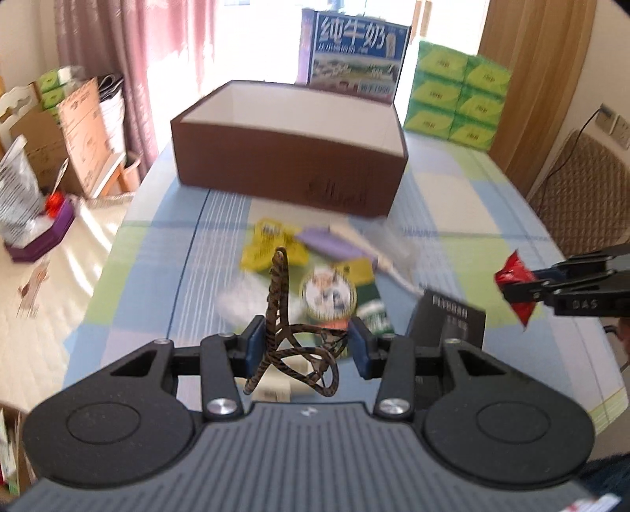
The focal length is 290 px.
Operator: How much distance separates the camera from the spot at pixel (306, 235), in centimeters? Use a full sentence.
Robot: The distance between the lens and the spot at pixel (306, 235) is 39.8 cm.
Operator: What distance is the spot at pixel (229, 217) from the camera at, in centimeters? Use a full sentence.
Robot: From the viewpoint of this photo, the spot at pixel (229, 217) is 42.1 cm away.
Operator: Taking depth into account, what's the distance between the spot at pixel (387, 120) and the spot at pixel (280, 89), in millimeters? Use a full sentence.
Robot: The estimated distance from the spot at pixel (280, 89) to the spot at pixel (387, 120) is 226 mm.
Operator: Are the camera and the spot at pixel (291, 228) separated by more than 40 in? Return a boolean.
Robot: false
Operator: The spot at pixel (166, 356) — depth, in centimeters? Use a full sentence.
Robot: Measured from the camera, the spot at pixel (166, 356) is 8.1 cm away.
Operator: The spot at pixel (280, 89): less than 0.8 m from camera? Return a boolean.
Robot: true
